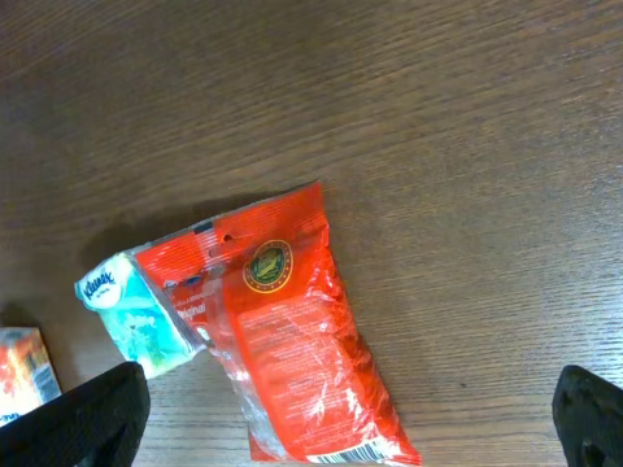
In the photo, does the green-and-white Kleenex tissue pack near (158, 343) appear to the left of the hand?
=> yes
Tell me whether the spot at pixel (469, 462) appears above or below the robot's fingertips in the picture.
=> below
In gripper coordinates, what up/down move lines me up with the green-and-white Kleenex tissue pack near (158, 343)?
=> 8.6 cm down
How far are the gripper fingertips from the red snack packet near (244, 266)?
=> roughly 13.4 cm
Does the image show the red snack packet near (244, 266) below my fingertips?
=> no
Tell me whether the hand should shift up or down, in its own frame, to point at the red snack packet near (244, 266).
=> down
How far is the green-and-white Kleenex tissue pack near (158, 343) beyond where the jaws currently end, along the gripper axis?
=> roughly 11.9 cm
